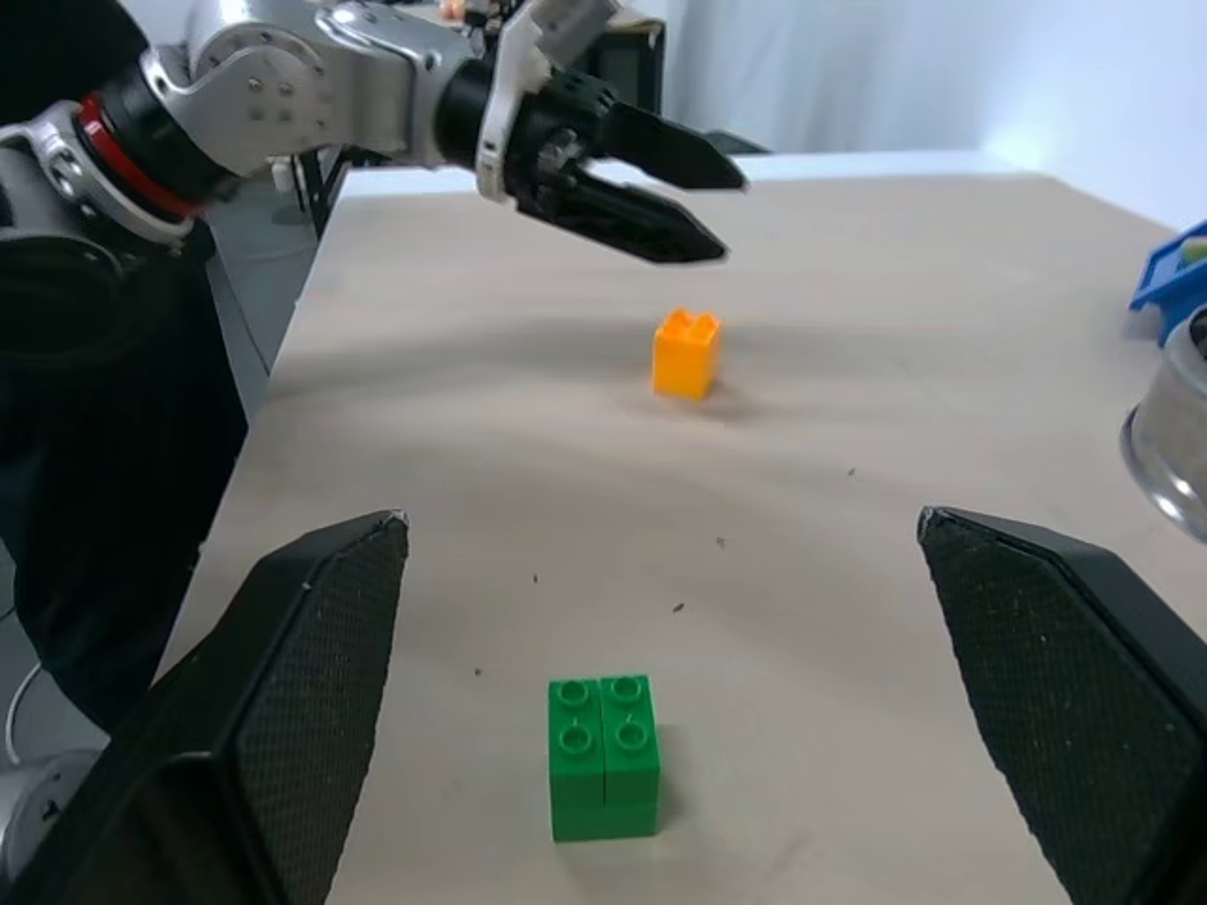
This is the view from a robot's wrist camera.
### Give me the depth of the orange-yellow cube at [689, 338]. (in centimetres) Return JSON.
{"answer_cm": 40.6}

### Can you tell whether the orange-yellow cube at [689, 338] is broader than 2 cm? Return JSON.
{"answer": true}

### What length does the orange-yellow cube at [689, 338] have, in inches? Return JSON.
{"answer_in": 1.9}

